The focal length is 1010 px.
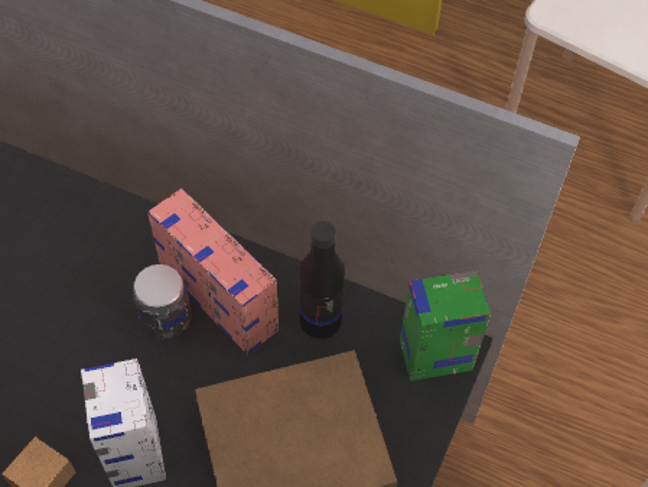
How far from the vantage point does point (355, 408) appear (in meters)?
1.316

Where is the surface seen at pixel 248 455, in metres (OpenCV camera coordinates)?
(-0.095, 0.269, 1.279)

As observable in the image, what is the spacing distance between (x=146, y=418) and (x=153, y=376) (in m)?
0.228

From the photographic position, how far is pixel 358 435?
1.296m

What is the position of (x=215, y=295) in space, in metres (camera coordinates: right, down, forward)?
(-0.145, 0.070, 1.364)

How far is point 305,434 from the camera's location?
129.6 centimetres

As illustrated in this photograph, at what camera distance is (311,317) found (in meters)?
1.387

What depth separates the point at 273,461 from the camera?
1.275 m

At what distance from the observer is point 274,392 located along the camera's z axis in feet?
4.353

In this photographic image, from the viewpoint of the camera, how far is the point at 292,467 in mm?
1271

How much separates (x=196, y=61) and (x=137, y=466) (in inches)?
25.70

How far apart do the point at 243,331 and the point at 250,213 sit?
1.814 feet

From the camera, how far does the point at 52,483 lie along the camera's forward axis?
50.24 inches

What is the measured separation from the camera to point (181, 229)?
53.56 inches

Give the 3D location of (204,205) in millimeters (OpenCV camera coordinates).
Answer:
(-228, -71, 1943)
